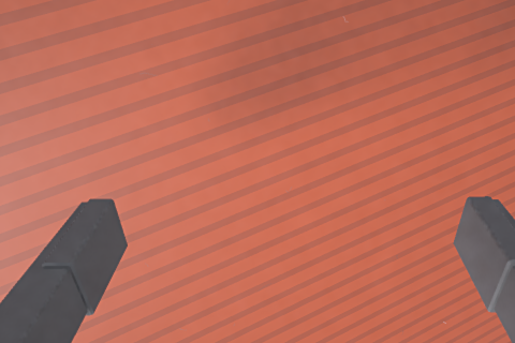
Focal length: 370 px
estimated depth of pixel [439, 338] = 24.5 centimetres
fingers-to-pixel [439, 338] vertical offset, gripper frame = down by 15.9 centimetres
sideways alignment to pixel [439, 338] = right by 9.8 centimetres
